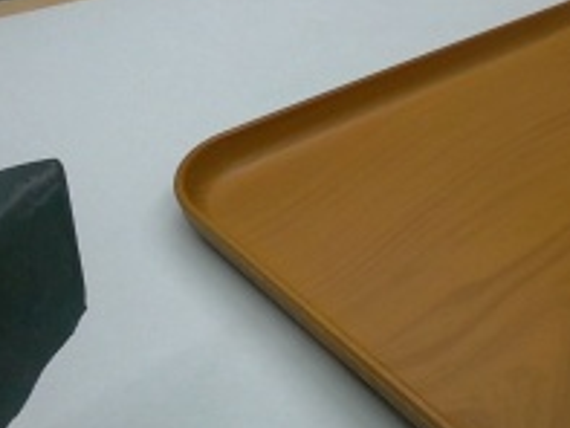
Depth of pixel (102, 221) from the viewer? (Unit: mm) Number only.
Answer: 220
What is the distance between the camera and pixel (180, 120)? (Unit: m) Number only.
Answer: 0.276
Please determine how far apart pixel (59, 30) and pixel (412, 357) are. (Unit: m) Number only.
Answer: 0.298
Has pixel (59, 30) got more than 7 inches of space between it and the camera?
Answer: yep
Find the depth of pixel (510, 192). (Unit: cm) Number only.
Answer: 21.6
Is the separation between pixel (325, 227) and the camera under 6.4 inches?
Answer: nope
